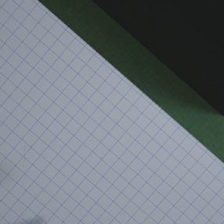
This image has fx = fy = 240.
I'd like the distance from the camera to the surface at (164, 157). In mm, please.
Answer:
Estimated at 246 millimetres.
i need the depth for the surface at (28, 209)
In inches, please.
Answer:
Roughly 9.3 inches.
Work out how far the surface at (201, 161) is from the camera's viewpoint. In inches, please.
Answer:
9.8 inches.
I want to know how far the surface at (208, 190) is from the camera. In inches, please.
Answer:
Maybe 9.8 inches.
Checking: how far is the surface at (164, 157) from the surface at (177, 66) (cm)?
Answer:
The distance is about 88.5 centimetres.
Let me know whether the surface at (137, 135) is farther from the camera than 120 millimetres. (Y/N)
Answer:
Y
